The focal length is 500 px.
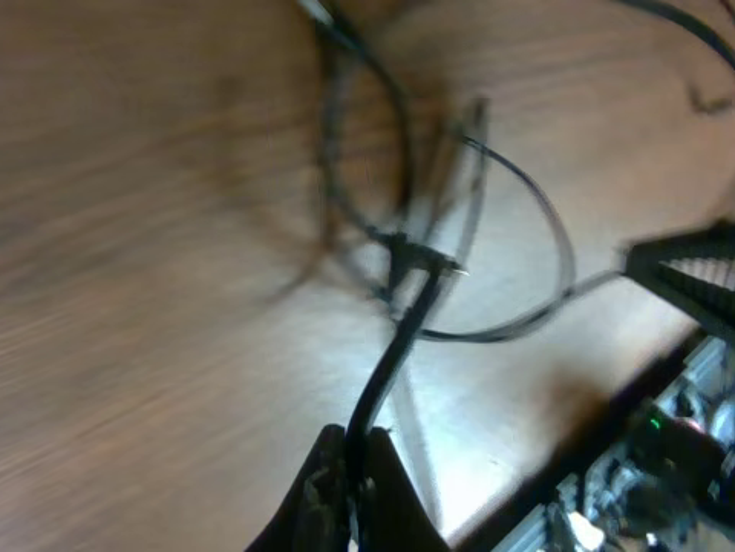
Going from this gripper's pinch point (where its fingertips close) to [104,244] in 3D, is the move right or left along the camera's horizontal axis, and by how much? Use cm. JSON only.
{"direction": "left", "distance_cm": 9.4}

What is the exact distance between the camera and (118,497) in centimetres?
20.9

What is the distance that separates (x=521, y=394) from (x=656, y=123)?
0.240m

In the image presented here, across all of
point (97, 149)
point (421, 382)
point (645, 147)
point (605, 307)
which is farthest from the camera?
point (605, 307)

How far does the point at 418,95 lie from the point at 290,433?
0.597ft

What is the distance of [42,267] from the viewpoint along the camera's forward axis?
0.556 feet

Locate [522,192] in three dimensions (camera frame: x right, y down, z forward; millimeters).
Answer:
(98, -53, 315)

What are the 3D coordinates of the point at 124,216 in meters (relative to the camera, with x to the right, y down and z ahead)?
(-0.089, -0.022, 0.181)

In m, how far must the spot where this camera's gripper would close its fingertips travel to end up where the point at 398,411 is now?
0.212

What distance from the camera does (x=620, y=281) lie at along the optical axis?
0.431 metres

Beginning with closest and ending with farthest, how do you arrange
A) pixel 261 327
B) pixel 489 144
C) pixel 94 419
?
pixel 94 419 < pixel 261 327 < pixel 489 144

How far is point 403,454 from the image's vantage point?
1.038 ft

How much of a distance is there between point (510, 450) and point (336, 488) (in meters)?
0.366

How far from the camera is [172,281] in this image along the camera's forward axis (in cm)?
19.8

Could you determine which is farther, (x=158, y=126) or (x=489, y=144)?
(x=489, y=144)

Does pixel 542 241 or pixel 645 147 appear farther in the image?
pixel 645 147

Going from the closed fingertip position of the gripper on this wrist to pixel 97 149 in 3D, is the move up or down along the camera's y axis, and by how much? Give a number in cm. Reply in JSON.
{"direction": "up", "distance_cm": 7.7}

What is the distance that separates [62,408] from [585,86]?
34.1cm

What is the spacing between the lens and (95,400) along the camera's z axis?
0.631ft

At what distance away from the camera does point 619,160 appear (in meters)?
0.373

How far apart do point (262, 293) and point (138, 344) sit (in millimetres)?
55

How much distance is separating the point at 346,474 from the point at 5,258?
15.1 cm

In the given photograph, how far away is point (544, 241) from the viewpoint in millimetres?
344

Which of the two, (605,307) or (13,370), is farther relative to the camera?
(605,307)

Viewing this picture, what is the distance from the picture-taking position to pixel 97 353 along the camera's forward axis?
7.39 inches

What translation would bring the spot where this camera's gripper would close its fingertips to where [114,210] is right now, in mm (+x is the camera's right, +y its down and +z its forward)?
(-90, -57, 83)

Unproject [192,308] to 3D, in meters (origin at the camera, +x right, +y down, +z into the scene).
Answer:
(-0.073, 0.014, 0.206)
